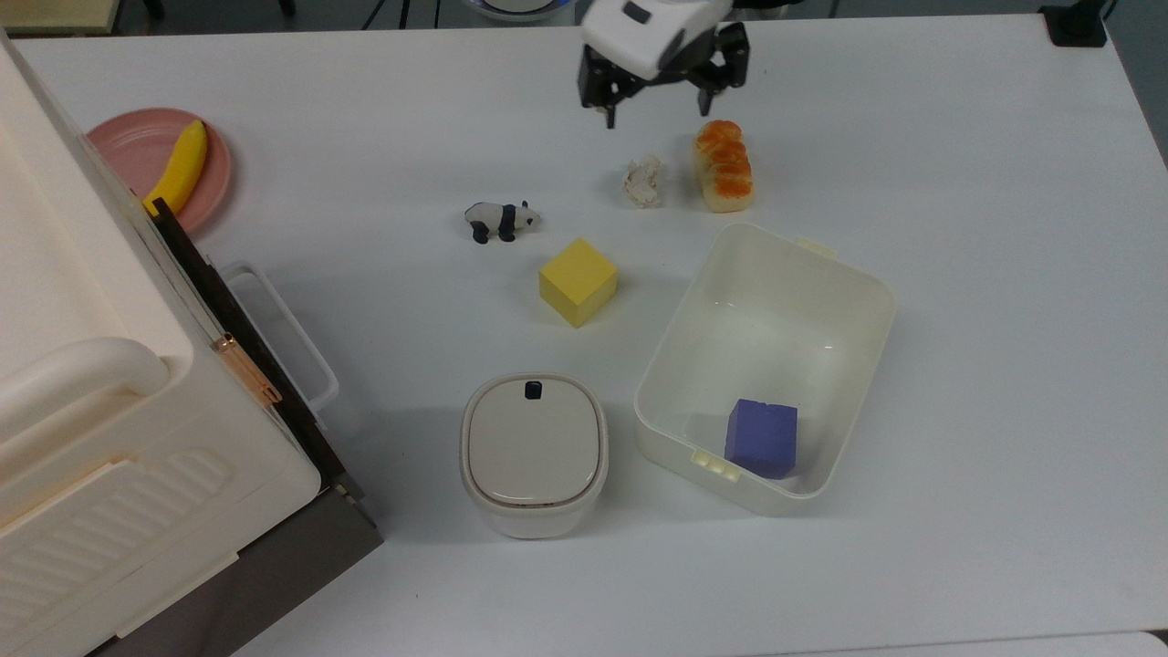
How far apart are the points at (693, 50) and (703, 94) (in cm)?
12.4
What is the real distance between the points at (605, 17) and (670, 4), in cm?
4.7
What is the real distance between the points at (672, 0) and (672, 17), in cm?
1.2
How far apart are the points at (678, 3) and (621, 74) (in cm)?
15.2
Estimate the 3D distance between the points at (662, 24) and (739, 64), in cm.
15.9
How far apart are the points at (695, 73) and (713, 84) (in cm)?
3.7
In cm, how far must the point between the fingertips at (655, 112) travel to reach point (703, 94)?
5.0
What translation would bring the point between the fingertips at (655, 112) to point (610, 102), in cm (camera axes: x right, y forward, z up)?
-4.5, -4.9, -0.4
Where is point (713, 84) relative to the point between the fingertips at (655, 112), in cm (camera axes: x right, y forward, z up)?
4.8, -5.3, 1.2
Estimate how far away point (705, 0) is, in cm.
58.2
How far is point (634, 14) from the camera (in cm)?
58.5
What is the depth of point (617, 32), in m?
0.586
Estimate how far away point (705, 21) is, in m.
0.604
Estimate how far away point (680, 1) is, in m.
0.580
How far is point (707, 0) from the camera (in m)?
0.583
